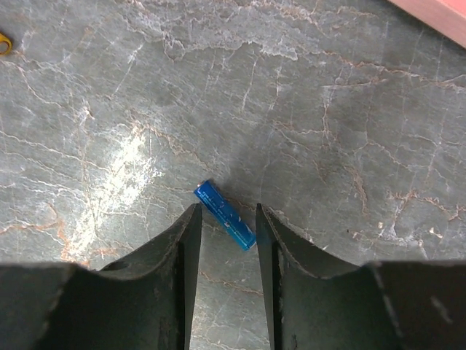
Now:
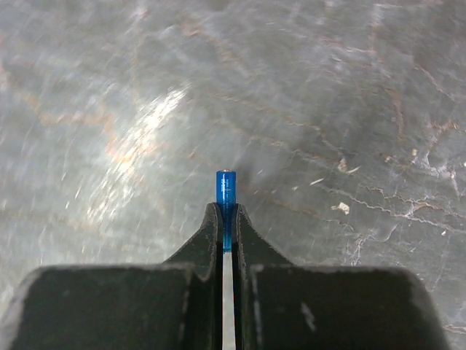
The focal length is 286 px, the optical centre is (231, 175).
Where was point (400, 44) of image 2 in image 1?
[353, 122]
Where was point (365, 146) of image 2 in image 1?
[331, 225]
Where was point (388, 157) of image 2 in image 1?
[355, 233]
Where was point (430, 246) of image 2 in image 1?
hidden
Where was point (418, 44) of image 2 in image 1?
[370, 121]
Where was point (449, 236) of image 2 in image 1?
hidden
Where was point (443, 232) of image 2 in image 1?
hidden
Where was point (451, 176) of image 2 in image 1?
[418, 244]
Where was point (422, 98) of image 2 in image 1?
[381, 171]
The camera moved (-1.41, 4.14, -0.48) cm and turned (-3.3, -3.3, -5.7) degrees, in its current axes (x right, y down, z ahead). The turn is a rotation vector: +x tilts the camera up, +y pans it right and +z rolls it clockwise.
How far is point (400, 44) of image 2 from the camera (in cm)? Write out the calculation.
In image 1: (353, 122)
Lens distortion: small
Without the rotation = (353, 122) rotated by (3.3, 3.3, 5.7) degrees = (380, 117)
Shift in y = 117 - 44 = 73 px
Pixels from centre = 117 - 175 = -58 px
Depth = (focal length * move down - pixels from centre * move ahead) / shift = (286 * 4.14 - (-58) * (-0.48)) / 73 = (1184.04 - 27.84) / 73 = 1156.2 / 73 = 15.8 cm
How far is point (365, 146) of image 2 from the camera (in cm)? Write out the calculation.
In image 1: (331, 225)
Lens distortion: small
Without the rotation = (331, 225) rotated by (3.3, 3.3, 5.7) degrees = (344, 220)
Shift in y = 220 - 146 = 74 px
Pixels from centre = 220 - 175 = 45 px
Depth = (focal length * move down - pixels from centre * move ahead) / shift = (286 * 4.14 - 45 * (-0.48)) / 74 = (1184.04 - (-21.6)) / 74 = 1205.64 / 74 = 16.3 cm
